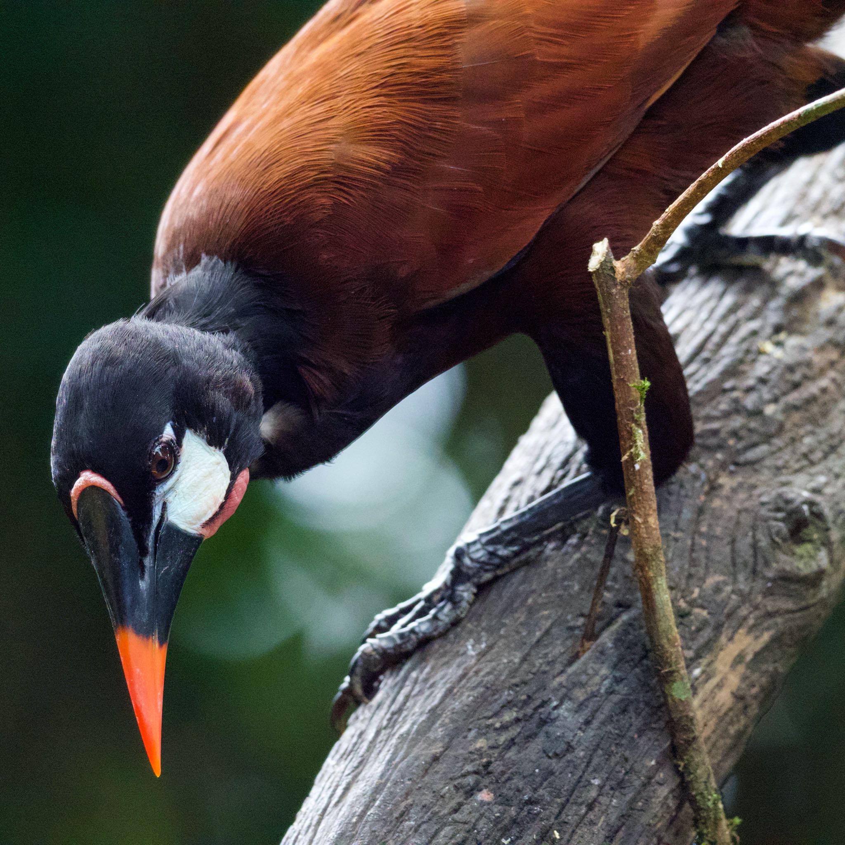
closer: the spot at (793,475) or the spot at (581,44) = spot at (581,44)
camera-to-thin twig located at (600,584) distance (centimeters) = 30.0
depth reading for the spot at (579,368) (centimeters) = 30.5
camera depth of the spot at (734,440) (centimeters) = 33.9
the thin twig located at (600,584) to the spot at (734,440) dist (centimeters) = 6.4
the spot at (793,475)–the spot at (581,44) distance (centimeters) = 12.2
